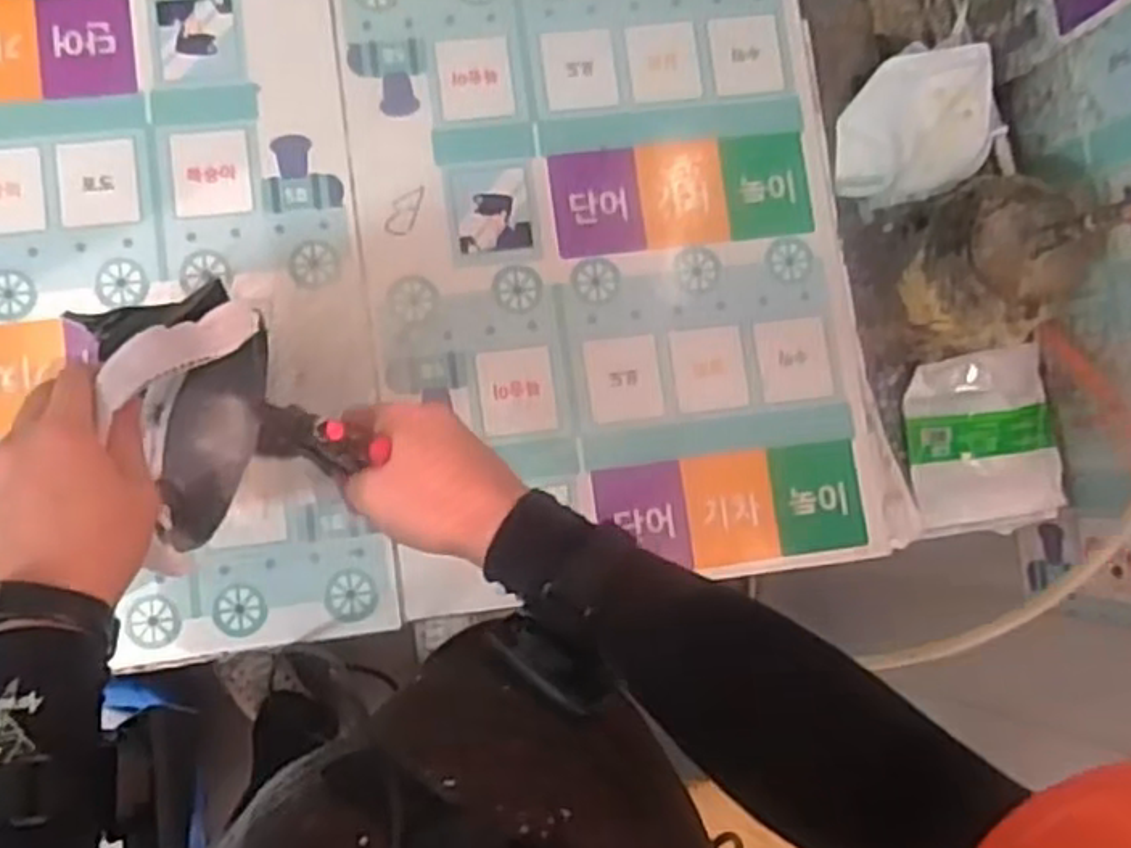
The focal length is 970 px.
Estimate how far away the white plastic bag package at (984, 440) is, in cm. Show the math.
Opposite edges: (966, 354), (1003, 531)
Physical size: about 15.1 cm
Size in pixels = sqrt((1003 - 966)^2 + (531 - 354)^2) = 181 px
Depth = focal length * physical size / size in pixels = 970 * 15.1 / 181 = 80.9 cm
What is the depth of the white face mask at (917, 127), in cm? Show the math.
Opposite edges: (917, 51), (917, 200)
Physical size: about 12.2 cm
Size in pixels = 200 - 51 = 149 px
Depth = focal length * physical size / size in pixels = 970 * 12.2 / 149 = 79.4 cm
